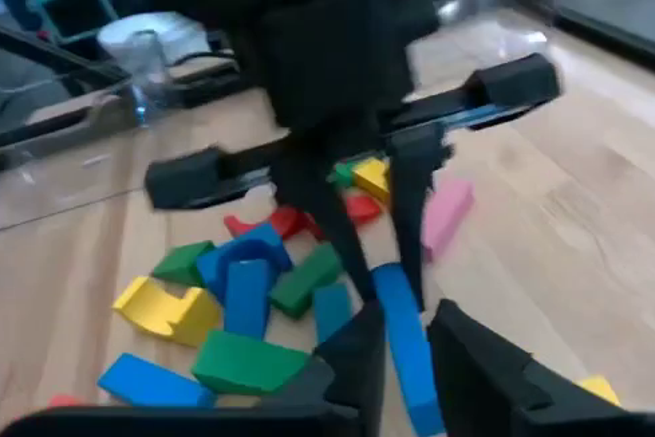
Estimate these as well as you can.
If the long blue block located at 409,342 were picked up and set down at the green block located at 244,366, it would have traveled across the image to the left.
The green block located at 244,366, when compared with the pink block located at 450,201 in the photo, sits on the left.
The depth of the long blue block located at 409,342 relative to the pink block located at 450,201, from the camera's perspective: closer.
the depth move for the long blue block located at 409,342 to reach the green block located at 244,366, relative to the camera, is farther
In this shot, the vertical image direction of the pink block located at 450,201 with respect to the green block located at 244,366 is up.
